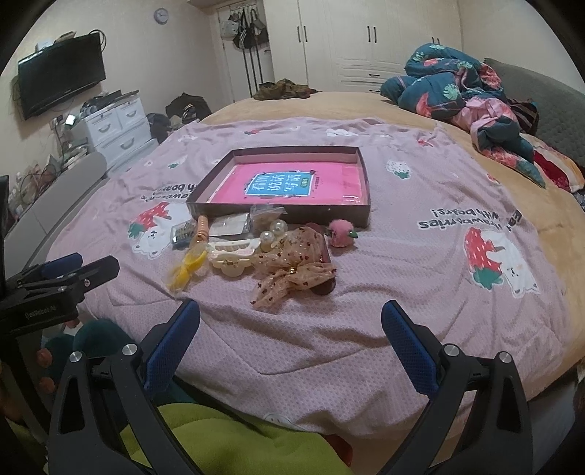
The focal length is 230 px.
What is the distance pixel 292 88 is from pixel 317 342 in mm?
1671

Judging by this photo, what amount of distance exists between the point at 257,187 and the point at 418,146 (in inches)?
17.67

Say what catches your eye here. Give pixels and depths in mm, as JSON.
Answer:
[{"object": "pink pompom", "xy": [342, 234], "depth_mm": 281}]

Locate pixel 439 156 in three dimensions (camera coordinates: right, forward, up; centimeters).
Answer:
(39.5, 47.0, 22.0)

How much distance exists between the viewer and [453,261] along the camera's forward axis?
0.802ft

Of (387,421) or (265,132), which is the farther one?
(265,132)

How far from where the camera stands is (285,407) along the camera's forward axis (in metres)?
0.173

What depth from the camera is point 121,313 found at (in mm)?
247

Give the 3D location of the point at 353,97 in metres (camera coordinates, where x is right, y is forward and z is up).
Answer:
(0.428, 1.267, 0.974)

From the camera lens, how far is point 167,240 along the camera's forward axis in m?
0.341

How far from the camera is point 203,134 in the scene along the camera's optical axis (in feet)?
2.442

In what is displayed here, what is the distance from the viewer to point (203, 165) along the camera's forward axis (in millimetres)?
535

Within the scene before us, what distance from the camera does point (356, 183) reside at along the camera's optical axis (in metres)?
0.414

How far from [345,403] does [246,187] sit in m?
0.402

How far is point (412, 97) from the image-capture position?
0.908 m

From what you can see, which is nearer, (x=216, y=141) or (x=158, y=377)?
(x=158, y=377)

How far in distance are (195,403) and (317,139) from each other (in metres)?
0.650

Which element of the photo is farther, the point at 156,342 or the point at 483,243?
the point at 483,243
